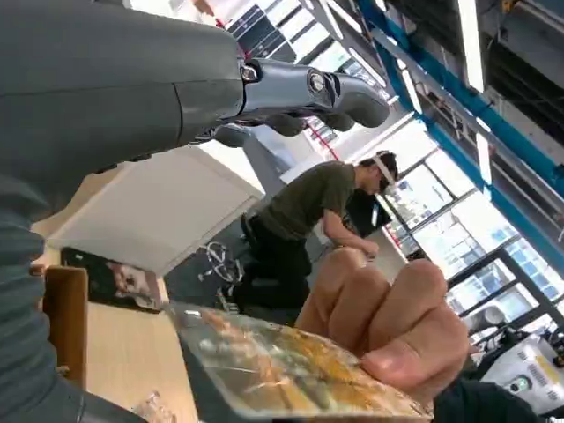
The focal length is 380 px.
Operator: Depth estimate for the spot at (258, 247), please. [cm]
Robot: 217.0 centimeters
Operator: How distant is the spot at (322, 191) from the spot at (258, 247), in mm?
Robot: 481 millimeters
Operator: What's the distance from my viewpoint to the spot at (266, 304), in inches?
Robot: 84.7 inches
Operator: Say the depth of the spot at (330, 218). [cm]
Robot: 205.1 centimeters
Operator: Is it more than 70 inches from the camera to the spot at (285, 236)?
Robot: Yes
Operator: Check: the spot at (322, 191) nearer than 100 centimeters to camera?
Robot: No
